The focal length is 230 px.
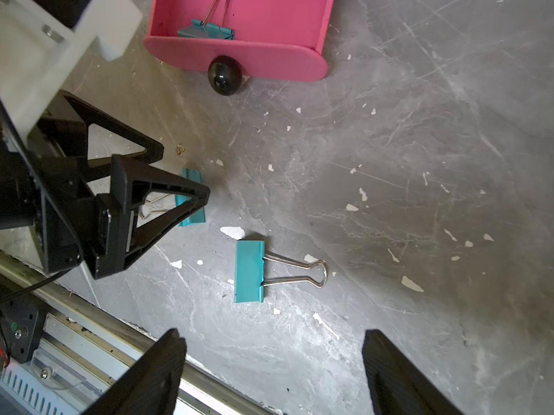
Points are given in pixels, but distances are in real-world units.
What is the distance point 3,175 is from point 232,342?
19.7 cm

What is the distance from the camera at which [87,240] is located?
0.425 feet

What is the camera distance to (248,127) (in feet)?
0.760

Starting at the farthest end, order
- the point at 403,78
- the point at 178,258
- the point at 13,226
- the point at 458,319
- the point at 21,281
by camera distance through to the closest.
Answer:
1. the point at 21,281
2. the point at 178,258
3. the point at 403,78
4. the point at 458,319
5. the point at 13,226

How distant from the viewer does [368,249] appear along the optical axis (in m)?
0.196

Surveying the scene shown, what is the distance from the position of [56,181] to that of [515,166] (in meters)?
0.288

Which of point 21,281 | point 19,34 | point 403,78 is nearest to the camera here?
point 19,34

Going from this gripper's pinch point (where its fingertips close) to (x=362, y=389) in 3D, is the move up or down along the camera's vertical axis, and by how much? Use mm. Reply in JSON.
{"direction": "down", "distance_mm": 87}

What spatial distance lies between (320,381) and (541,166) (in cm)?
22.6

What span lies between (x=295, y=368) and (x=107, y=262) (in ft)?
0.555

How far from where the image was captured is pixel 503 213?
0.577 ft

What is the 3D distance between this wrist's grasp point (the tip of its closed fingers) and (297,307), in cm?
11.8

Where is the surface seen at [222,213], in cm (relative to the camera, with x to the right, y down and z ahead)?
(-5.4, 0.5, 23.2)

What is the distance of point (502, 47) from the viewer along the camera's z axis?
18.3 centimetres

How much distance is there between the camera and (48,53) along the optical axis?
0.106 m

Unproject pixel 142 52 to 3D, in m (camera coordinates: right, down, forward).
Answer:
(-0.160, -0.172, 0.273)

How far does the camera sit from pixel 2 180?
0.110 m

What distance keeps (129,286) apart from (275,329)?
6.70 inches

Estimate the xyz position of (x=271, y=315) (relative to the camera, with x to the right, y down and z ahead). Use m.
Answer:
(-0.005, 0.092, 0.212)

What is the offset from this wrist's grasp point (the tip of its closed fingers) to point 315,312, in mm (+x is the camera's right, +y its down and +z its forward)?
(36, 34, 108)

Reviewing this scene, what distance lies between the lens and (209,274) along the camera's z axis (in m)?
0.230

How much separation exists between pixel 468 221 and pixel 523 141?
6.5 centimetres

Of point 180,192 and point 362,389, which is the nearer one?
point 180,192

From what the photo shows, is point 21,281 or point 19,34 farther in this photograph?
point 21,281

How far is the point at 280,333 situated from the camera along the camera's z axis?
0.209 metres

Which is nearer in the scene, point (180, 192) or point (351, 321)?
point (180, 192)

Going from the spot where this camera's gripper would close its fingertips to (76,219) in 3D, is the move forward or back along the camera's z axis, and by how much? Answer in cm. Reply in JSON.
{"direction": "forward", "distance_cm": 2.7}
